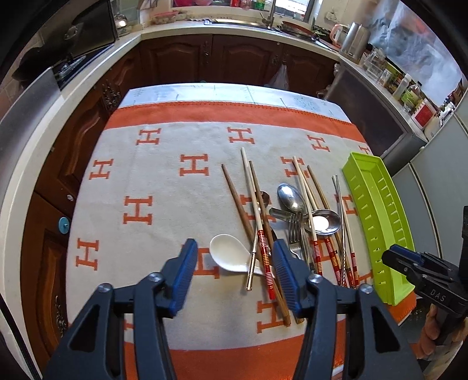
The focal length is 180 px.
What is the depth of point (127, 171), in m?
0.260
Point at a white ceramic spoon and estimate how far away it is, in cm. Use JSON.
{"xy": [228, 252], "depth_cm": 21.0}
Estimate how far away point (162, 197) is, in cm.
24.8
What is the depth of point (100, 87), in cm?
35.1
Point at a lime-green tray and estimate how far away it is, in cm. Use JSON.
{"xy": [376, 198], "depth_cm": 30.4}
